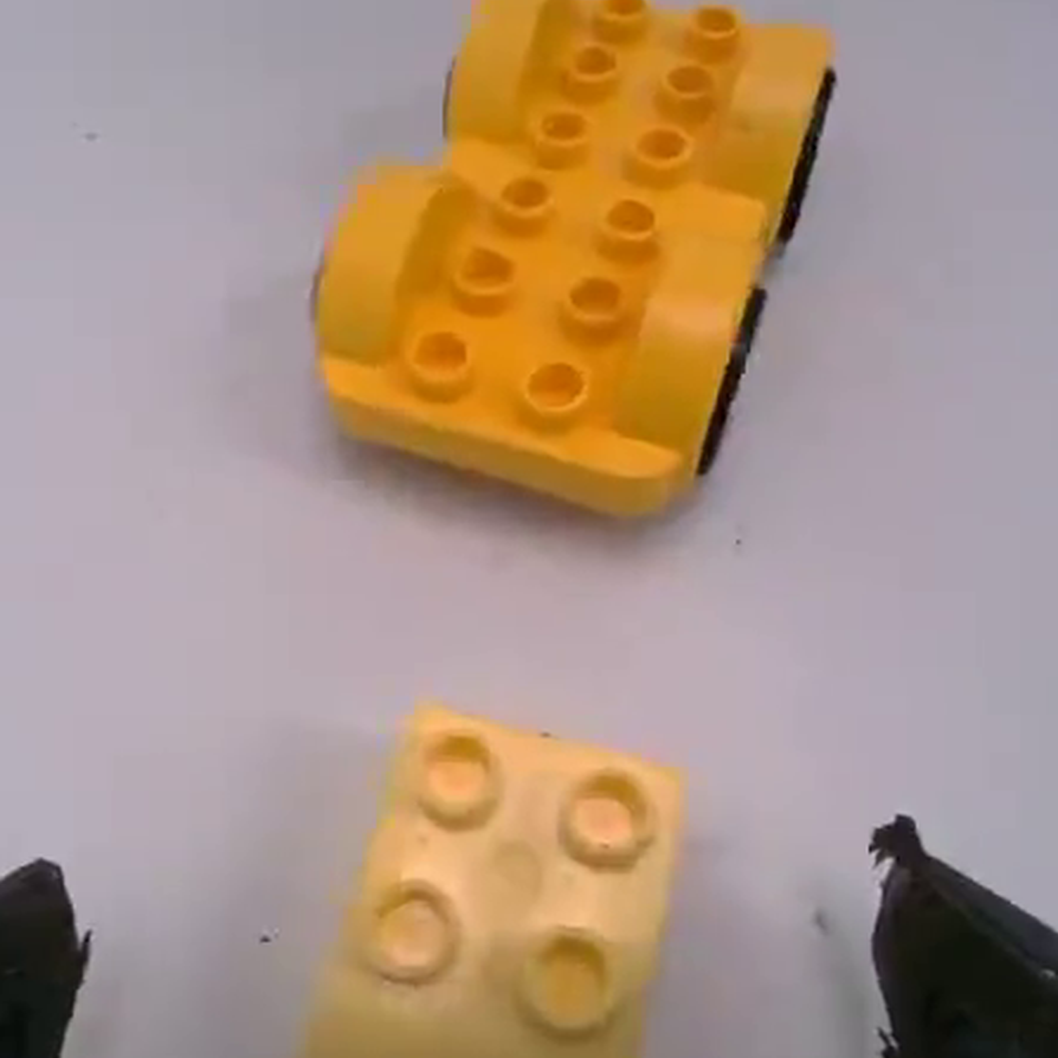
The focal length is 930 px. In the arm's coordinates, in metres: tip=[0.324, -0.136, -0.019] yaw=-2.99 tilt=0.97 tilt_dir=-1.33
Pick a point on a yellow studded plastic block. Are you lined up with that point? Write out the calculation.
Yellow studded plastic block: at (481, 1007)
Where the gripper would land, going straight down: (477, 907)
Offset right in the image ≈ 0.001 m
Offset up in the image ≈ -0.010 m
Image right, in the arm's axes = (cos(yaw), sin(yaw)) = (cos(-2.99), sin(-2.99)) = (-0.989, -0.151)
Image up, in the arm's axes = (-sin(yaw), cos(yaw)) = (0.151, -0.989)
Move = offset right × image right + offset up × image up = 0.001 × (-0.989, -0.151) + (-0.010) × (0.151, -0.989) = (-0.002, 0.010) m
New position = tip + move = (0.324, -0.136) + (-0.002, 0.010) = (0.322, -0.126) m
Distance to move = √((-0.002)² + 0.010²) = 0.010 m
Lined up (within 0.02 m)? 0.010 < 0.02, so yes
